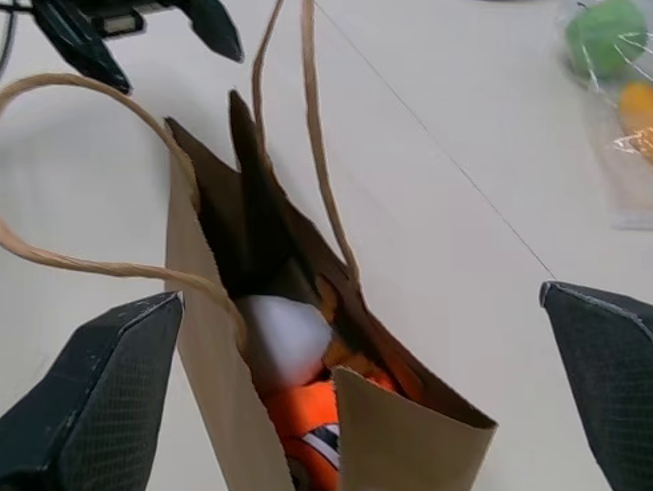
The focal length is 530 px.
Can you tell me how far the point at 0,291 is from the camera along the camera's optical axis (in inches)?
14.24

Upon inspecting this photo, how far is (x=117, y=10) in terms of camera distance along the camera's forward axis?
30.3 centimetres

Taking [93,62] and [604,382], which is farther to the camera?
[93,62]

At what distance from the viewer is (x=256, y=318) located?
1.031 feet

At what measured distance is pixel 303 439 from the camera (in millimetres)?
277

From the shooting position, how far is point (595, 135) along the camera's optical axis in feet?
1.58

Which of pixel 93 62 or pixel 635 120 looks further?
pixel 635 120

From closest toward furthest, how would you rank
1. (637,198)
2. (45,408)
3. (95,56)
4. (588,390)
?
(45,408)
(588,390)
(95,56)
(637,198)

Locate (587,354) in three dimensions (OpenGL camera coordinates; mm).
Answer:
(44, -18, -89)

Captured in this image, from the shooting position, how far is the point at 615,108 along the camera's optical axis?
49.0 centimetres

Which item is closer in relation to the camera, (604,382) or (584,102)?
(604,382)

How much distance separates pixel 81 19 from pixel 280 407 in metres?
0.23

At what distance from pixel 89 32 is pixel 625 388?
0.28 metres

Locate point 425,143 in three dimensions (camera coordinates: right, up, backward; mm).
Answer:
(88, 90, -468)

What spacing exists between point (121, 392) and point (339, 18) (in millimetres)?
585

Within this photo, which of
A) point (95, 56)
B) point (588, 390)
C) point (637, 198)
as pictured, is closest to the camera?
point (588, 390)

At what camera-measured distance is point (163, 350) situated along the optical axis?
0.09 m

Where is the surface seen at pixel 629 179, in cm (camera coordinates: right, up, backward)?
(25.7, 5.6, -44.9)

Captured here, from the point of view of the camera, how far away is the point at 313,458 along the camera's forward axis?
0.888ft

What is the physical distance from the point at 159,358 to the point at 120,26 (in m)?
0.28

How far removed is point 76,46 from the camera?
0.26m

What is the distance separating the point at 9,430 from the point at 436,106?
1.598 ft

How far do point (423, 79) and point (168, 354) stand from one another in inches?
19.00
